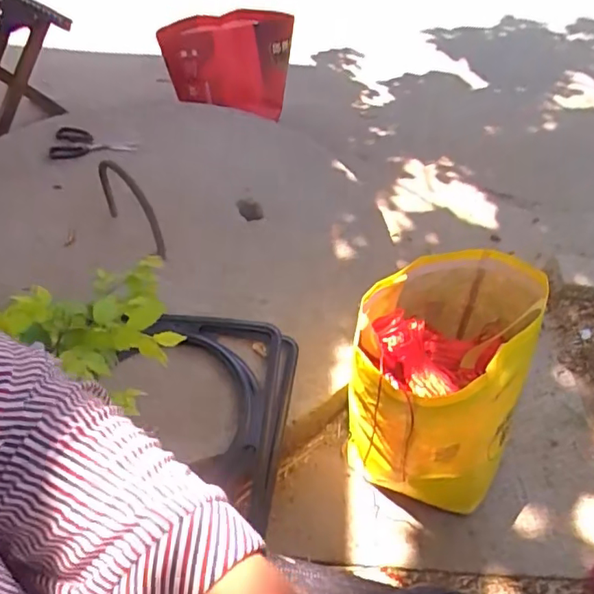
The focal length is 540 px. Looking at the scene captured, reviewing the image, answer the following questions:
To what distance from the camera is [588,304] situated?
962 millimetres

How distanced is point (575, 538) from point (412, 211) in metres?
0.78

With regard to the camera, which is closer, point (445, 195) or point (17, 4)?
point (445, 195)

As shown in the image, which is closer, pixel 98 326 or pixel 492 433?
pixel 98 326

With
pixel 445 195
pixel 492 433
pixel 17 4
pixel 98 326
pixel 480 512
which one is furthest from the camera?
pixel 17 4

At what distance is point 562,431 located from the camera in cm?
82.0

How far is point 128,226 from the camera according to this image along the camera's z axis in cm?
102.4

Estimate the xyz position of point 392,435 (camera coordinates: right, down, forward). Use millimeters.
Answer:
(111, 161, 631)

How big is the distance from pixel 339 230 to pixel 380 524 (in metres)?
0.54

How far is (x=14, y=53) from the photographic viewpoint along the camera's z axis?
202.7 centimetres

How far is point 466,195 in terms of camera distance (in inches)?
50.13

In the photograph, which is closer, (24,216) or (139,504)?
(139,504)

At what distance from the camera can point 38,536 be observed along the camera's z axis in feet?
0.78

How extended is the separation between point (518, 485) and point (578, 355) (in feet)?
0.89

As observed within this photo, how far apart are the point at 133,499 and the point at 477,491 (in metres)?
0.59

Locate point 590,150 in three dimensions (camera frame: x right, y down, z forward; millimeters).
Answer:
(772, -386, 1430)

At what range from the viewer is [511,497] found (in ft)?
2.46

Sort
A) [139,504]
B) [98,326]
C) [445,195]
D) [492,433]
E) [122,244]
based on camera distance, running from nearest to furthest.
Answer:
[139,504] → [98,326] → [492,433] → [122,244] → [445,195]

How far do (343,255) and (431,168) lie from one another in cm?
49.0

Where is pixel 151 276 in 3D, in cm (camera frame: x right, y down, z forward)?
(-16.4, -2.3, 61.4)

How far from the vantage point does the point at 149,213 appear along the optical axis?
0.98m

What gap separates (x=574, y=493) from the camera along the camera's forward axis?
75.2 cm

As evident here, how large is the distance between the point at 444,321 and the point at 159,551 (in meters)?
0.65
